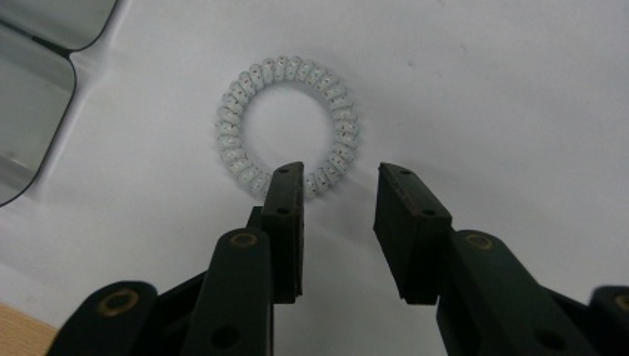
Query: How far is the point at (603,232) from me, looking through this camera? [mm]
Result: 128 mm.
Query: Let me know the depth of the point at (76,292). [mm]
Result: 125 mm.
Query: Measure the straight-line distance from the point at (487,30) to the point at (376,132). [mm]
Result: 59 mm.
